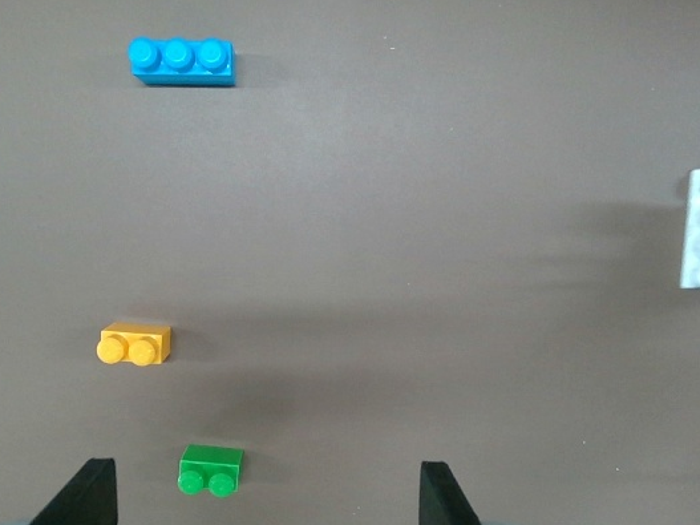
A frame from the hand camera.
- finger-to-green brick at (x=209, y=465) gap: 412 mm
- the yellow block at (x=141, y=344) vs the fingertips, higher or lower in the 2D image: higher
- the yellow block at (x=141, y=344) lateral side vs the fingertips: left
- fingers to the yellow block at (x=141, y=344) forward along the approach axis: 343 mm
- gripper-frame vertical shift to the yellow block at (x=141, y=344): 34 mm down
